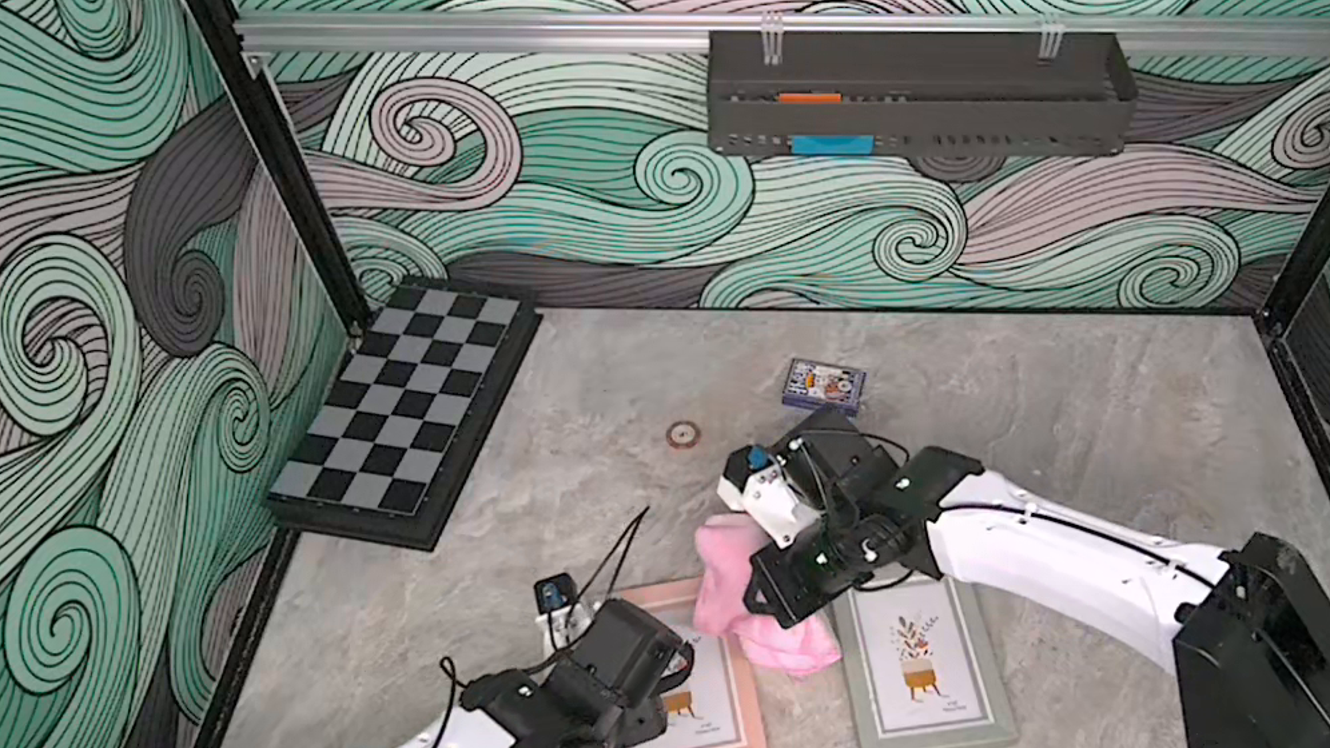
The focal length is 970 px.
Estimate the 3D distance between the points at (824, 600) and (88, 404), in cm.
62.3
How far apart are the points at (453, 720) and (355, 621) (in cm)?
44.7
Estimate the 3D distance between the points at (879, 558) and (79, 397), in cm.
65.2
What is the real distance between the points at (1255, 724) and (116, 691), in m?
0.877
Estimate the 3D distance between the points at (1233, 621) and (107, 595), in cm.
86.2
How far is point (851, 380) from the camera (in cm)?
114.4
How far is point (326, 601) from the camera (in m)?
0.977
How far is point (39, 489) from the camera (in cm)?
73.9
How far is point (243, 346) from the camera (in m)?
1.029
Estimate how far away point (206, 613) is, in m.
0.959
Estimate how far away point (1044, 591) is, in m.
0.585
